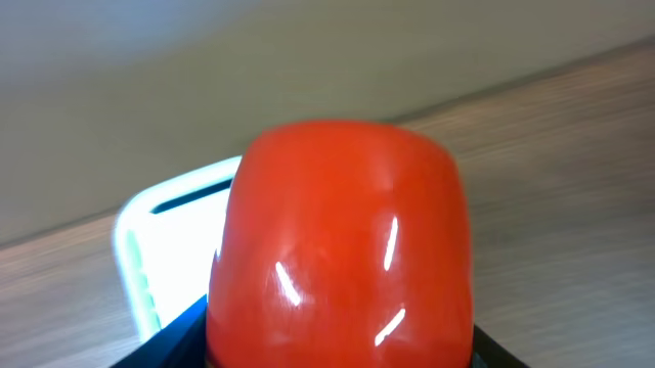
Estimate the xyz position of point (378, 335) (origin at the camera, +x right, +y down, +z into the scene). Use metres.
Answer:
(0.010, 0.029, 0.062)

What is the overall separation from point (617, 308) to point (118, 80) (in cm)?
30.8

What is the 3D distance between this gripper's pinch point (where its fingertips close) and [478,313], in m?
0.148

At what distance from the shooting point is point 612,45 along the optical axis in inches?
9.62

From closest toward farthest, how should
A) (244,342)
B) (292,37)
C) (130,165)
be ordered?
(244,342) → (292,37) → (130,165)

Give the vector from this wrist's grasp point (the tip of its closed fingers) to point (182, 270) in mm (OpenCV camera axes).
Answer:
(-64, 5, 56)

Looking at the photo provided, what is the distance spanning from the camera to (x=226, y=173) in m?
0.159

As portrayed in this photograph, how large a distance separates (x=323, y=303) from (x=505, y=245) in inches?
7.54

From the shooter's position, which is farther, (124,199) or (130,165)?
(124,199)

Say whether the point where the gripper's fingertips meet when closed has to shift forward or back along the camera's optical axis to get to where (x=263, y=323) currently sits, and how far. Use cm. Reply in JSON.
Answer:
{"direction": "back", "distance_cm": 3.1}

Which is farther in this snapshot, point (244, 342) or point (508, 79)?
point (508, 79)

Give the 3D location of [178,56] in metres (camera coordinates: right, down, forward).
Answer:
(-0.076, -0.065, 0.171)

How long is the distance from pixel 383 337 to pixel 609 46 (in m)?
0.302

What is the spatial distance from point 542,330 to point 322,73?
0.660 ft

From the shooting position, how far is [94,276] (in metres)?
0.245

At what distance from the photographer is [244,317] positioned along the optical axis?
0.214ft

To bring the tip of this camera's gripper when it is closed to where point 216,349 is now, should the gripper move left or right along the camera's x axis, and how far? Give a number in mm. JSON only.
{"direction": "left", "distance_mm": 22}

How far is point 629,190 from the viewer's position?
0.216 meters

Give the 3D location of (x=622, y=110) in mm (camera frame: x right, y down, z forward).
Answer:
(217, -52, 239)

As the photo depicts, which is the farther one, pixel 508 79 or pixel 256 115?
pixel 508 79

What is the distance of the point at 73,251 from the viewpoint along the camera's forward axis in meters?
0.255

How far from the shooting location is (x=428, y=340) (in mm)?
63

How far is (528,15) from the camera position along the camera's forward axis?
20.9cm

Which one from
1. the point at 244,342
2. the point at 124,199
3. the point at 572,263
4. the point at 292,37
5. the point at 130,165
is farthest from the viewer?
the point at 124,199

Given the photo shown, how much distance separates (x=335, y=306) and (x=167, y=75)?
0.166 m

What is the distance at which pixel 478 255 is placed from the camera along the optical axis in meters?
0.214
